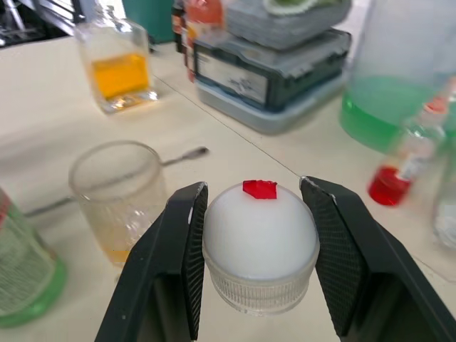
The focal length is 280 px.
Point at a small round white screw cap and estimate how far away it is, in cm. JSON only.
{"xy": [261, 239], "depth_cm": 7.8}
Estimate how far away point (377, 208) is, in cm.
30.4
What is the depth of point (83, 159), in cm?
21.6
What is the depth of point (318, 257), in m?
0.085
